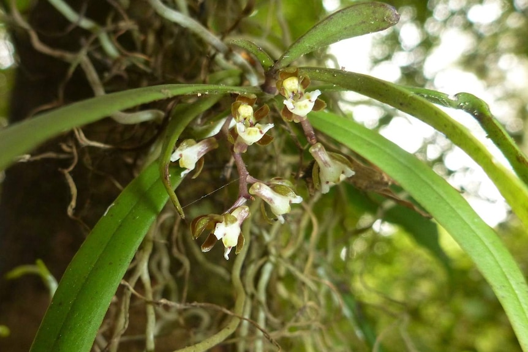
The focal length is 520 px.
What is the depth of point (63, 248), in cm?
17.6
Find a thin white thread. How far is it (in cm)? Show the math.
Pixel: (211, 193)
Edges: (182, 208), (239, 177)
Apparent span = sqrt((239 - 182)**2 + (208 - 177)**2) = 65 px
Physical span ~ 1.7 cm
Distance from the camera = focal length * physical span / apparent span = 520 * 1.7 / 65 = 13.6 cm
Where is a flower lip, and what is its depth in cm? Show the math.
Pixel: (276, 198)
Edges: (251, 186), (299, 202)
Apparent span = sqrt((299 - 251)**2 + (202 - 186)**2) = 51 px
Physical span ~ 1.2 cm
Distance from the camera = focal length * physical span / apparent span = 520 * 1.2 / 51 = 12.2 cm
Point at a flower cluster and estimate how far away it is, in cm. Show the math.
Pixel: (251, 136)
Edges: (201, 250), (317, 90)
Apparent span = sqrt((317 - 201)**2 + (250 - 90)**2) = 198 px
Physical span ~ 4.6 cm
Distance from the camera = focal length * physical span / apparent span = 520 * 4.6 / 198 = 12.1 cm
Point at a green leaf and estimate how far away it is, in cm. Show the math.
Pixel: (255, 52)
Edges: (233, 39), (272, 65)
Apparent span = sqrt((272 - 233)**2 + (65 - 39)**2) = 47 px
Physical span ~ 1.1 cm
Distance from the camera = focal length * physical span / apparent span = 520 * 1.1 / 47 = 12.2 cm
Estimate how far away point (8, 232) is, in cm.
18.9
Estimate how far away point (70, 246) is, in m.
0.176
